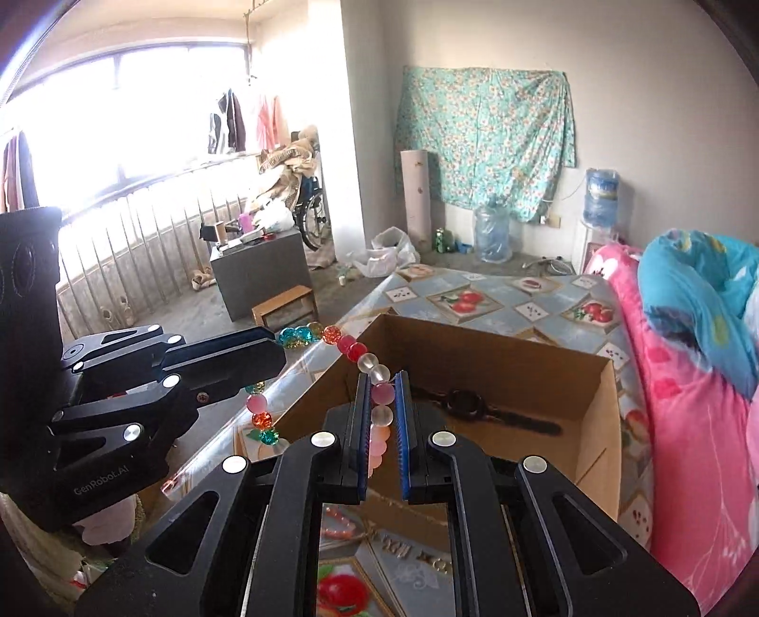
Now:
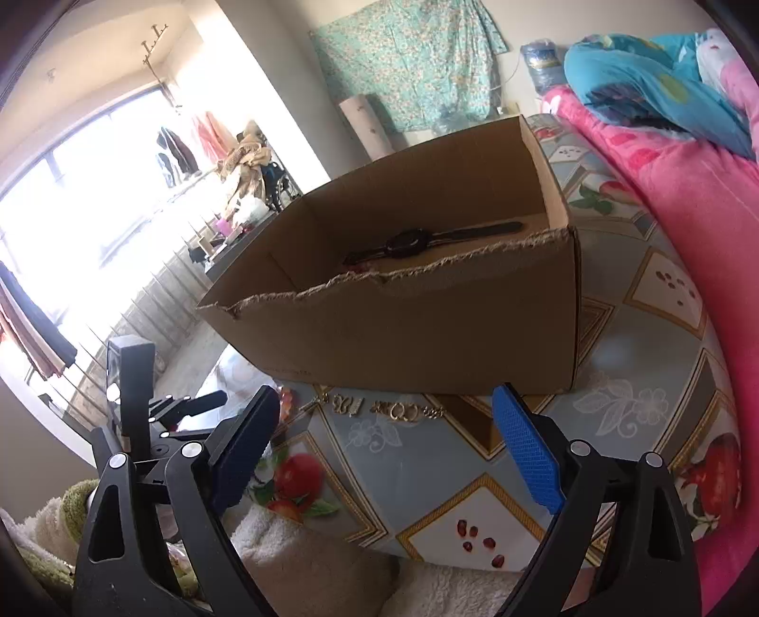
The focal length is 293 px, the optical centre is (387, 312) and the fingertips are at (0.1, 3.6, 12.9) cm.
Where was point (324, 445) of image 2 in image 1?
[371, 573]
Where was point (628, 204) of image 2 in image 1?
[639, 441]
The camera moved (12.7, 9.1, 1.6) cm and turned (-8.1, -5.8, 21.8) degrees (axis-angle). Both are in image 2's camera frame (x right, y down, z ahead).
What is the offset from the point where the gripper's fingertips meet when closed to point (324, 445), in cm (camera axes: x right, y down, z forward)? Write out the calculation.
Match in image 1: (371, 573)
Lens distortion: too large to triangulate
Depth ≈ 18.2 cm
Right of the camera ≈ -4.3 cm
Down from the camera ≈ 9.1 cm
From the fingertips = (right, down, depth) − fingertips = (-4.3, 9.1, 18.2) − (0.1, 3.6, 12.9) = (-4.4, 5.5, 5.3) cm
If I closed now, would that point be between the fingertips? no
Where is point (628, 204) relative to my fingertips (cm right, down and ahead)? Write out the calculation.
Match in image 1: (639, 441)
Lens distortion: too large to triangulate
Depth ≈ 17.4 cm
Right of the camera ≈ 20.6 cm
Down from the camera ≈ -9.2 cm
From the fingertips = (right, down, depth) − fingertips = (20.6, -9.2, 17.4) − (0.1, 3.6, 12.9) = (20.5, -12.8, 4.5) cm
If I closed now, would that point be between the fingertips? no
